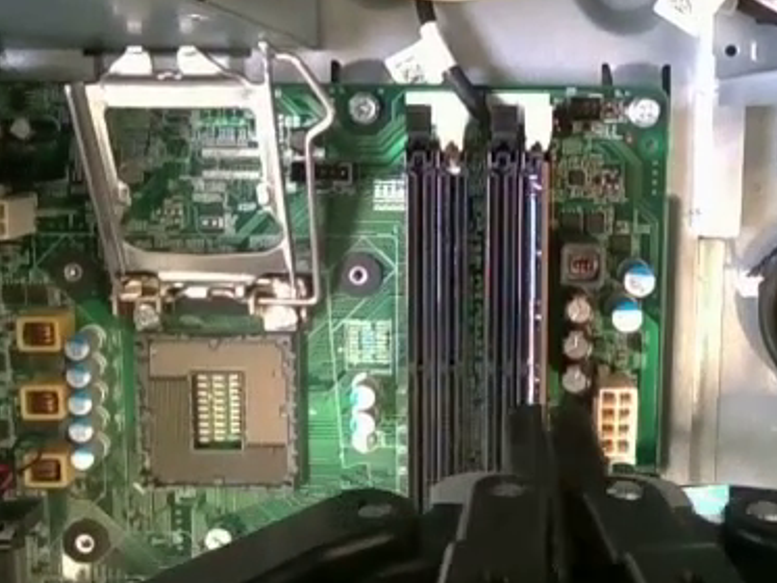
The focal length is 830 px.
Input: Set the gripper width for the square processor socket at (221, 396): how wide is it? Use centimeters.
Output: roughly 3.9 centimeters
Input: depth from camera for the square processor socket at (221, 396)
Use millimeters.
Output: roughly 219 millimeters
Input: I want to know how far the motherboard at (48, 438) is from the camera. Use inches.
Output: roughly 8.6 inches
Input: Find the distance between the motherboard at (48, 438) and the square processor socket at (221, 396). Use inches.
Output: roughly 1.9 inches
